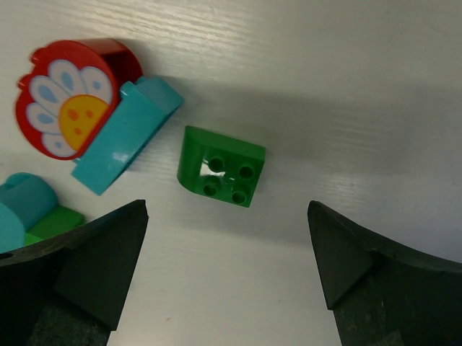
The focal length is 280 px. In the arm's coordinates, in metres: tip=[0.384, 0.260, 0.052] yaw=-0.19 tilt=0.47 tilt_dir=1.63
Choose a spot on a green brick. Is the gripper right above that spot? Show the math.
Green brick: at (222, 175)
Spot straight below the gripper: (229, 198)
Error right in the image ~ -0.003 m
Error up in the image ~ 0.015 m
Image right, in the arm's axes = (cos(yaw), sin(yaw)) = (cos(-0.19), sin(-0.19)) = (0.982, -0.189)
Image up, in the arm's axes = (-sin(yaw), cos(yaw)) = (0.189, 0.982)
Move = error right * image right + error up * image up = -0.003 * (0.982, -0.189) + 0.015 * (0.189, 0.982) = (0.000, 0.015) m
New position = tip + move = (0.384, 0.260) + (0.000, 0.015) = (0.384, 0.275) m
Length of the move = sqrt(0.000**2 + 0.015**2) = 0.015 m
Lined up (within 0.02 m)? 0.015 < 0.02, so yes
